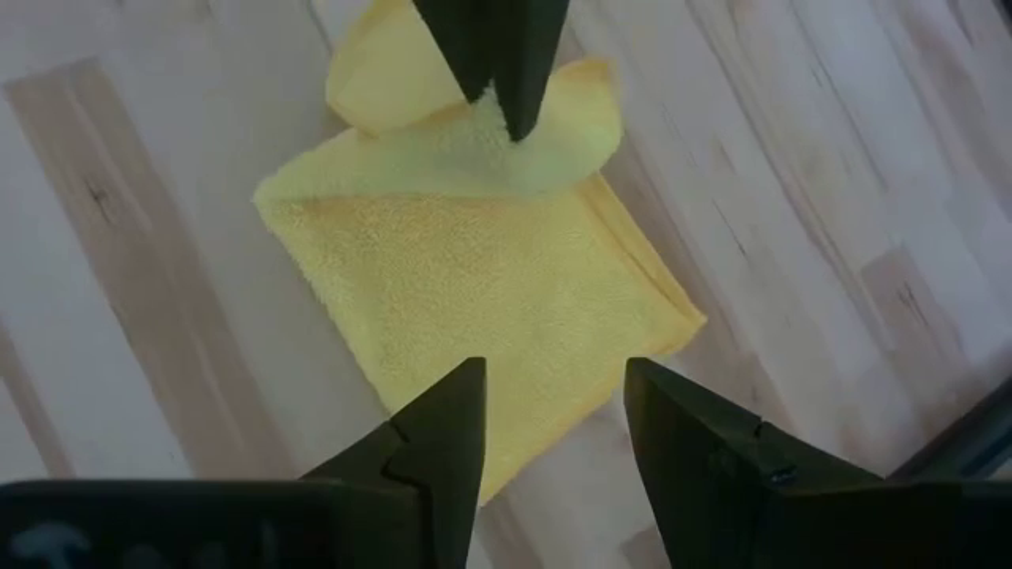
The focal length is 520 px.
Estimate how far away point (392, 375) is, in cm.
23.2
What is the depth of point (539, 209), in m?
0.257
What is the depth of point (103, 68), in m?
0.223
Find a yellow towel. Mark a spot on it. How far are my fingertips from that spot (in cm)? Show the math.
Where the fingertips would meet: at (558, 375), depth ≈ 10.9 cm
Yellow towel: at (459, 234), depth ≈ 24.5 cm
Ahead = object depth - fingertip depth = 24.5 - 10.9 = 13.6 cm
Right of the fingertips ≈ -3.4 cm
Down from the fingertips ≈ -4.4 cm
Distance = √(ahead² + right² + down²) = √(13.6² + (-3.4)² + (-4.4)²) = 14.7 cm
